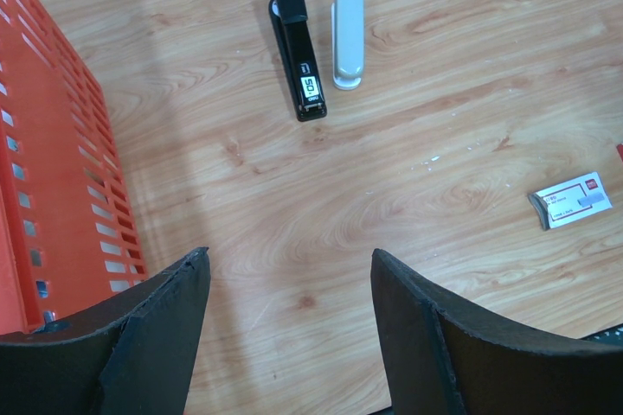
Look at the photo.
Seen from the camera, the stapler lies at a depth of thirty-seven centimetres.
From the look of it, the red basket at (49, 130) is twenty-four centimetres from the camera.
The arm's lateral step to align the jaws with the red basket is sixteen centimetres to the left.
